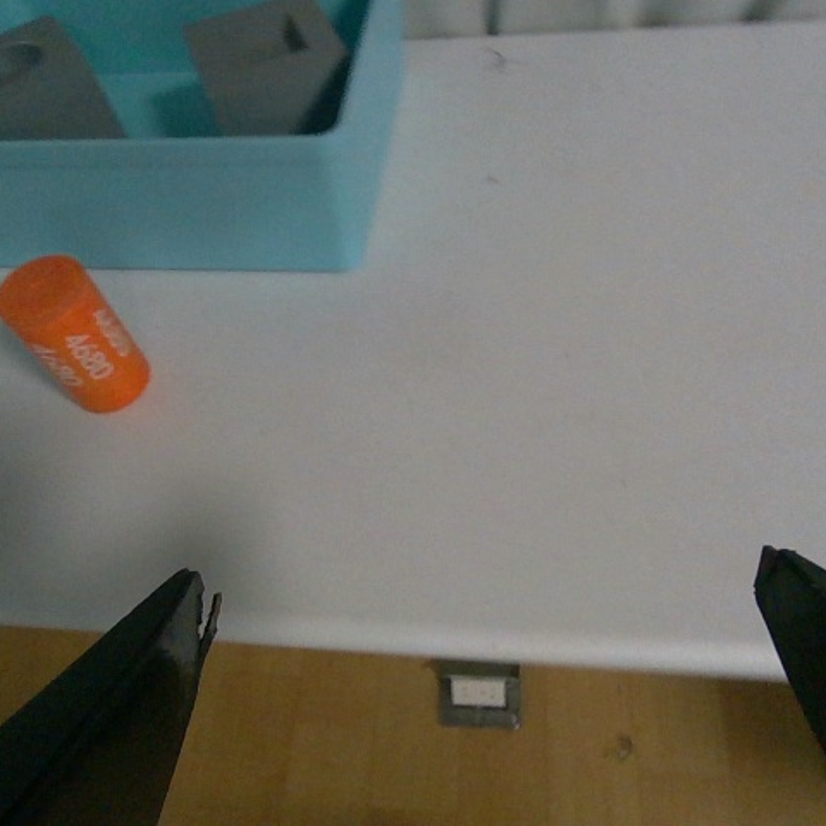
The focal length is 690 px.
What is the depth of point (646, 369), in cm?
37.5
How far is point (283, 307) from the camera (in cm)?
42.4
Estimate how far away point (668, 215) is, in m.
0.434
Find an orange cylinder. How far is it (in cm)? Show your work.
Position in the image: (49, 302)
Edge pixels: (19, 267), (135, 397)
Size in the image = √((135 - 19)² + (397 - 267)²) = 174 px
Actual size ≈ 8.9 cm
Depth = focal length · actual size / size in the image = 690 · 8.9 / 174 = 35.3 cm
